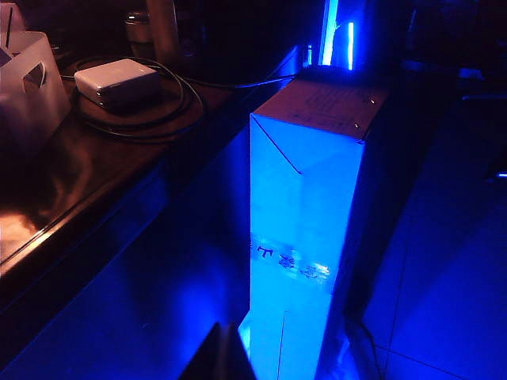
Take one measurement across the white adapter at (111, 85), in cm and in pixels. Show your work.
True span: about 9.6 cm
Edges: (81, 94), (158, 73)
Span in the image = sqrt((158 - 81)^2 + (94 - 73)^2) = 80 px
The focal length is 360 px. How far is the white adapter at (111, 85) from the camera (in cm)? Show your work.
Distance = focal length * true span / span in the image = 360 * 9.6 / 80 = 43.2 cm
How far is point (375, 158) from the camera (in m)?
0.38
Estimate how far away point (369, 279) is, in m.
1.21
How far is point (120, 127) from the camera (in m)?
0.39
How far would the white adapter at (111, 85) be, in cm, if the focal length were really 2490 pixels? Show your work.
Distance = focal length * true span / span in the image = 2490 * 9.6 / 80 = 298.8 cm
